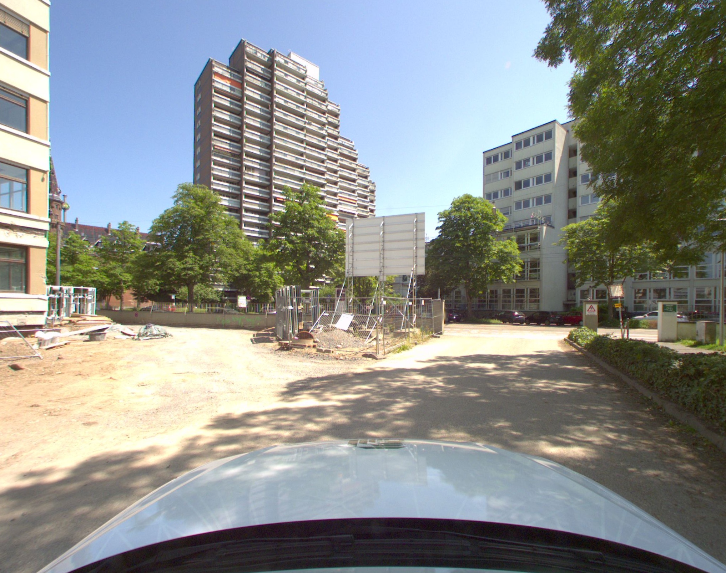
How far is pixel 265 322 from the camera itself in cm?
2440

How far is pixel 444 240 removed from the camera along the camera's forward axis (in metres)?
37.9

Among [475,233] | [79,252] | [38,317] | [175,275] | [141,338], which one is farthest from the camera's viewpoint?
[79,252]

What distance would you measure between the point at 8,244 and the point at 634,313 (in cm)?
5278

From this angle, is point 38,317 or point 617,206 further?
point 38,317

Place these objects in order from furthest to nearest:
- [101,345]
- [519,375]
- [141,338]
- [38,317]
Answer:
[38,317] > [141,338] > [101,345] > [519,375]

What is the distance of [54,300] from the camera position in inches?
899

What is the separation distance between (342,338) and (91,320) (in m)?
18.1

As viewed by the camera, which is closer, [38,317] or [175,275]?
[38,317]

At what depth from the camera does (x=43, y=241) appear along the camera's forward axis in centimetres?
1973

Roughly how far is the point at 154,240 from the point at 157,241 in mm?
268

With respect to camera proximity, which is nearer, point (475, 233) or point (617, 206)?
point (617, 206)

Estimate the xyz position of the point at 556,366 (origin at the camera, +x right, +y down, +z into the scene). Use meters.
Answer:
(5.18, 2.09, 8.97)

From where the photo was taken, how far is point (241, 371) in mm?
9026

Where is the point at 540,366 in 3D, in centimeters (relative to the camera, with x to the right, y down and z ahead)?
(473, 211, 899)

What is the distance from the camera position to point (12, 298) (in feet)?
60.4

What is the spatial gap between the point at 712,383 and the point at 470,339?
42.6 ft

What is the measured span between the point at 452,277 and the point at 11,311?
121 feet

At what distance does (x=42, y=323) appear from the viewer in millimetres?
19536

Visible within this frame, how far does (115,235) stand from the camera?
36.6 metres

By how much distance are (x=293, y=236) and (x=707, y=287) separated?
157 ft

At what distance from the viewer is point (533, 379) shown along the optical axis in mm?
7278

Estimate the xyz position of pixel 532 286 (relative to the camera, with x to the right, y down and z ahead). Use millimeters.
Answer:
(21202, 87, 42673)
